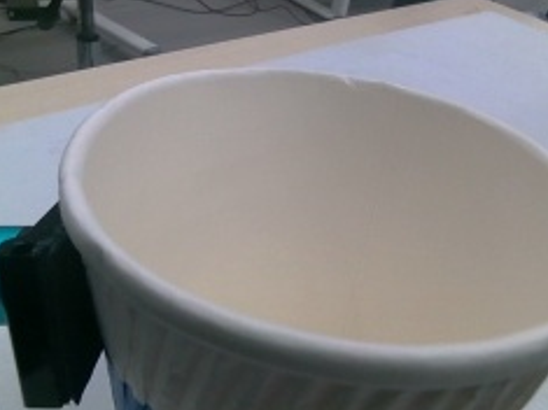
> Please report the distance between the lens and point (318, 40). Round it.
It's 42cm away.
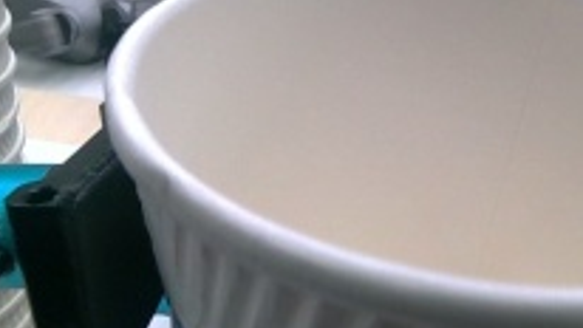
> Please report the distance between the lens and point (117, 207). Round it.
It's 8cm away.
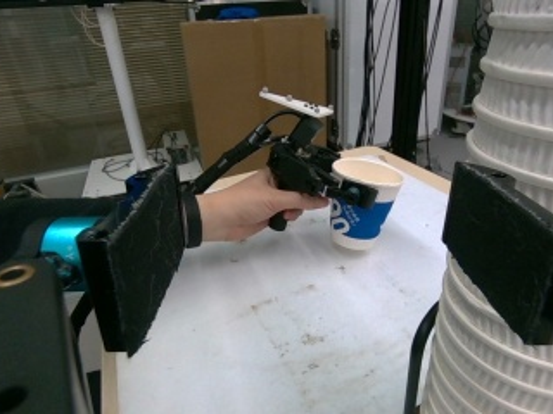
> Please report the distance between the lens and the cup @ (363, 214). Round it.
It's 42cm away.
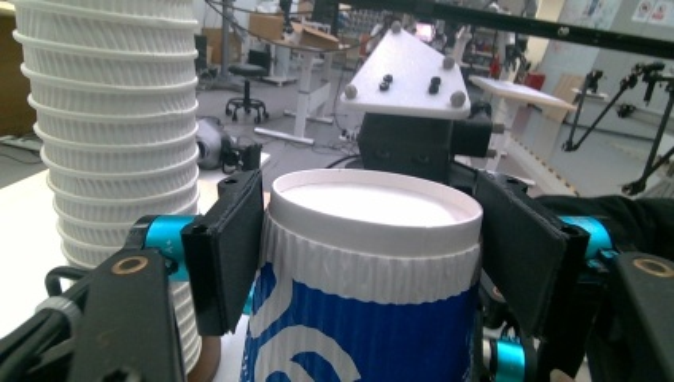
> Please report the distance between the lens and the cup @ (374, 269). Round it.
It's 7cm away.
